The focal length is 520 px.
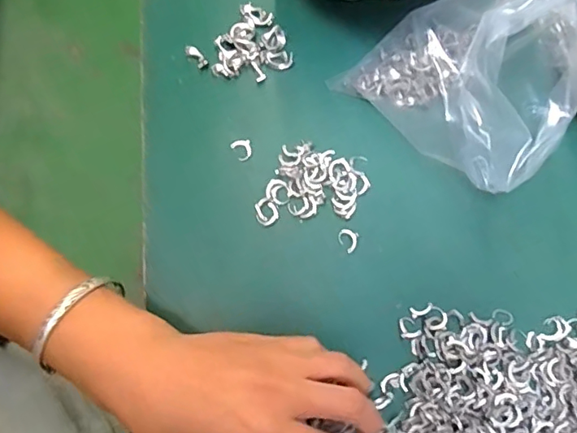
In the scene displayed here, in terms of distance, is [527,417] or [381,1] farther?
[381,1]

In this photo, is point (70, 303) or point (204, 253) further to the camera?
point (204, 253)

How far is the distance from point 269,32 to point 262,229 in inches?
5.44

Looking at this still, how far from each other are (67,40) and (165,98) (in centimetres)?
89.9

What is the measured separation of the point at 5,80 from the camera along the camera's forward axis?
114.4 centimetres

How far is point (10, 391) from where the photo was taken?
347 mm

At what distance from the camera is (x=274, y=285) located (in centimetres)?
33.1

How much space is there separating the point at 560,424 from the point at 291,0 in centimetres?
32.0

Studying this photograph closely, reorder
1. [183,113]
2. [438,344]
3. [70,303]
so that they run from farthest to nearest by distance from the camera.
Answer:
[183,113] → [438,344] → [70,303]

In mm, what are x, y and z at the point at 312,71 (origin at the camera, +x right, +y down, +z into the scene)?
(17, -100, 358)

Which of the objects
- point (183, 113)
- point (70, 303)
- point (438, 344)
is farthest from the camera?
point (183, 113)

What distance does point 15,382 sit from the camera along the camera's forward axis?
0.355 m

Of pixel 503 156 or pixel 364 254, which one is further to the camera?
pixel 364 254

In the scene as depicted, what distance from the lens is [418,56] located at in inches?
13.17

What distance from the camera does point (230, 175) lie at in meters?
0.342

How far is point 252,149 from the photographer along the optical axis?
34.7 centimetres

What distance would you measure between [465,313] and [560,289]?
63 mm

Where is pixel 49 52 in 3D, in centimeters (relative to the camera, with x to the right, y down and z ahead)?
(-50.9, -35.1, 112.6)

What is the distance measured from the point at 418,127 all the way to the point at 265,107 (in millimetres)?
103

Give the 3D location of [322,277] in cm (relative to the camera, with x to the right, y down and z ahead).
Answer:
(2.1, 3.8, 32.9)

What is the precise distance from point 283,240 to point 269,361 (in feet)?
0.281

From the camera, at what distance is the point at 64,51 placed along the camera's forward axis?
111.1 cm

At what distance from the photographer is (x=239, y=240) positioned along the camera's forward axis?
334 millimetres
